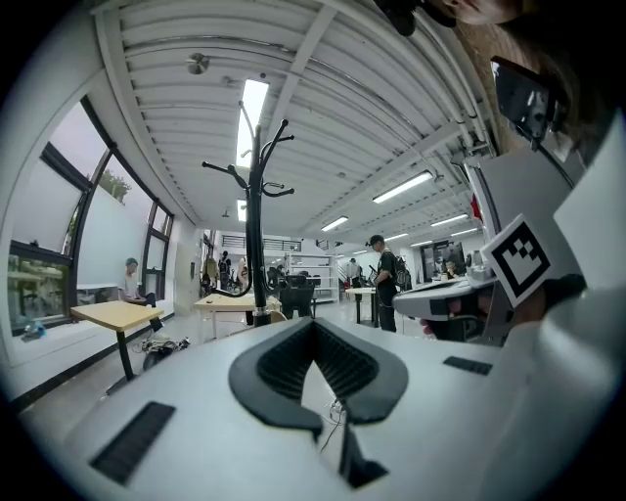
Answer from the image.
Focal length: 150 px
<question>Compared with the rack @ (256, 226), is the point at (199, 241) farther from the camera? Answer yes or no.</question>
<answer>Yes</answer>
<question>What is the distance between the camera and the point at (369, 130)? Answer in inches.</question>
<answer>I'd estimate 64.0 in.</answer>
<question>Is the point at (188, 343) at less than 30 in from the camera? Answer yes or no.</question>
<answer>No</answer>
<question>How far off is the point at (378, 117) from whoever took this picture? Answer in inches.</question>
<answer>Around 55.0 in.</answer>
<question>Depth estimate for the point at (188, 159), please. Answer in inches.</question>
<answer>Looks like 70.4 in.</answer>
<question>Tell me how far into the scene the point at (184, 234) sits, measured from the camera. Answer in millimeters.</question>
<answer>The point at (184, 234) sits about 3273 mm away.</answer>
